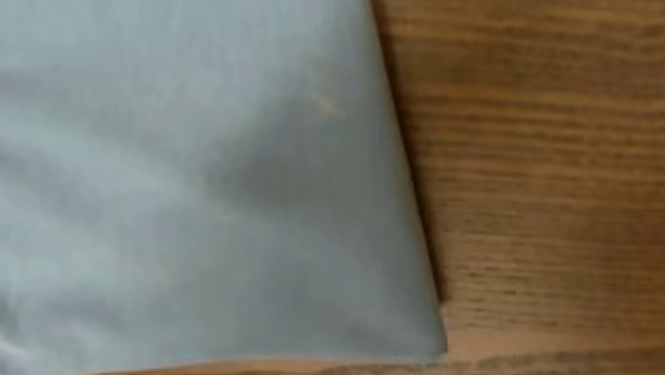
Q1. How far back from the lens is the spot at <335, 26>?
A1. From the viewpoint of this photo, the spot at <335, 26> is 7.2 in away.

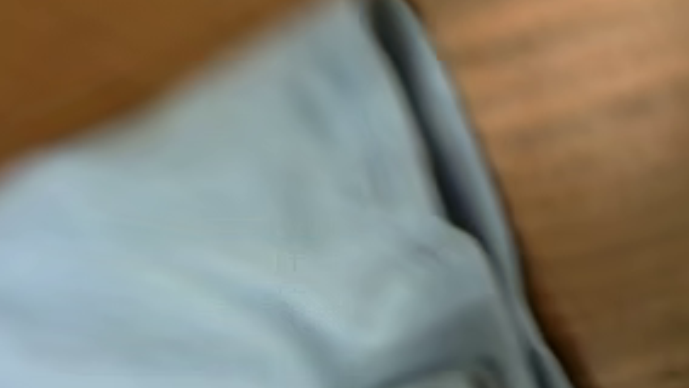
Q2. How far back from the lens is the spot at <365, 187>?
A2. From the viewpoint of this photo, the spot at <365, 187> is 6.9 in away.

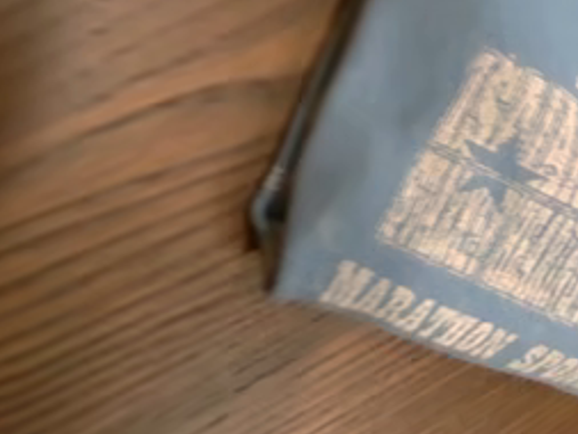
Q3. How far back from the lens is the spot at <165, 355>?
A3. From the viewpoint of this photo, the spot at <165, 355> is 7.3 in away.

